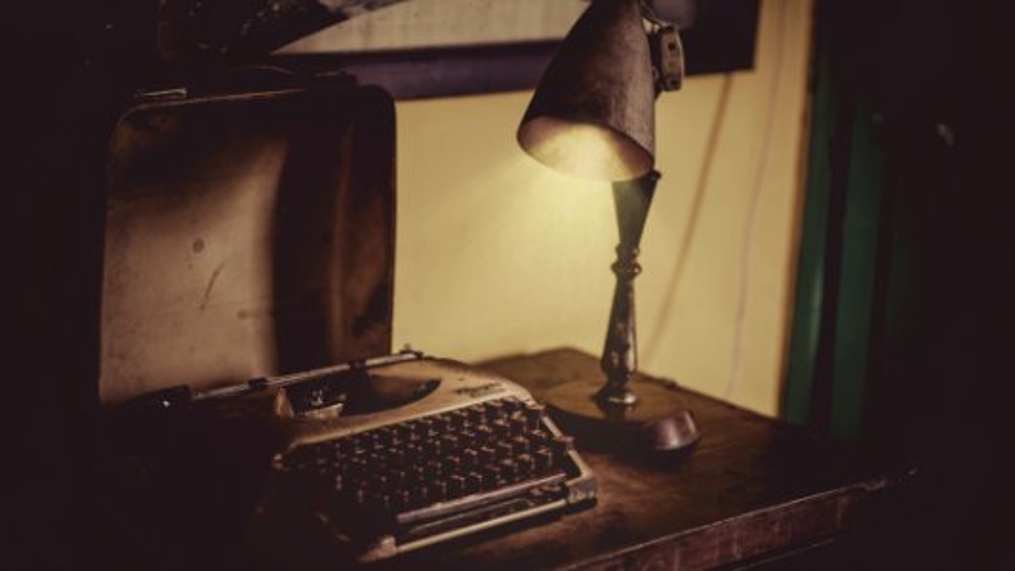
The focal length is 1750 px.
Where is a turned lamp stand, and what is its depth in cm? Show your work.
Pixel: (619, 358)
Edge pixels: (623, 446), (629, 181)
Apparent span = sqrt((629 - 623)^2 + (446 - 181)^2) = 265 px
Actual span: about 24.6 cm
Distance = focal length * actual span / apparent span = 1750 * 24.6 / 265 = 162.5 cm
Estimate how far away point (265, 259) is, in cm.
158.3
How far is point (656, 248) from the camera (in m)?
2.038
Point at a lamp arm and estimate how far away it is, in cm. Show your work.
Pixel: (625, 292)
Edge pixels: (614, 406), (636, 179)
Apparent span = sqrt((636 - 614)^2 + (406 - 179)^2) = 228 px
Actual span: about 21.4 cm
Distance = focal length * actual span / apparent span = 1750 * 21.4 / 228 = 164.3 cm
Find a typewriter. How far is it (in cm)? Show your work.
Pixel: (406, 452)
Edge pixels: (147, 402), (593, 478)
Apparent span = sqrt((593 - 147)^2 + (478 - 402)^2) = 452 px
Actual span: about 37.0 cm
Distance = focal length * actual span / apparent span = 1750 * 37.0 / 452 = 143.3 cm
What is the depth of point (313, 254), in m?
1.602
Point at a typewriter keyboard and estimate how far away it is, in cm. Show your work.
Pixel: (444, 472)
Edge pixels: (288, 472), (577, 461)
Apparent span = sqrt((577 - 288)^2 + (472 - 461)^2) = 289 px
Actual span: about 23.3 cm
Distance = focal length * actual span / apparent span = 1750 * 23.3 / 289 = 141.1 cm
